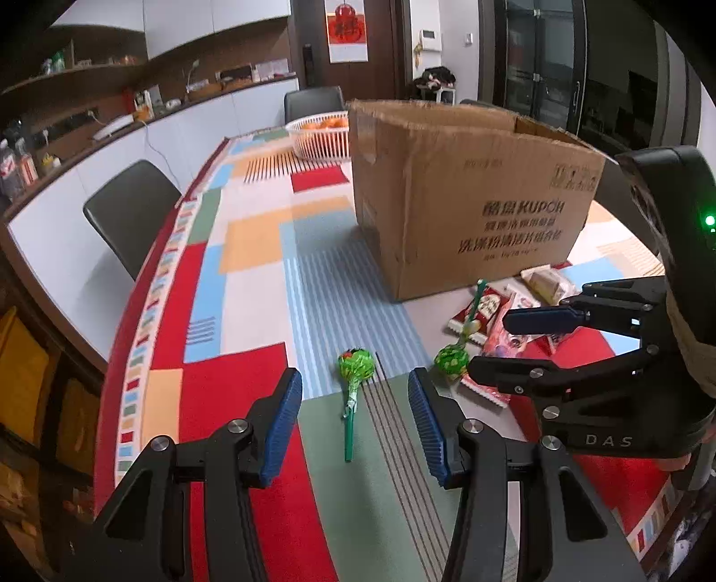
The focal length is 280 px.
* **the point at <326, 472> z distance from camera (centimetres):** 15.1
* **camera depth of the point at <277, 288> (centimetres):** 26.6
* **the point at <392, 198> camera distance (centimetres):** 17.9
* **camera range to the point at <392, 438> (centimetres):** 16.4
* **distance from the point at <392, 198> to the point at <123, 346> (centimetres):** 30.4
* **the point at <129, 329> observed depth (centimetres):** 23.5
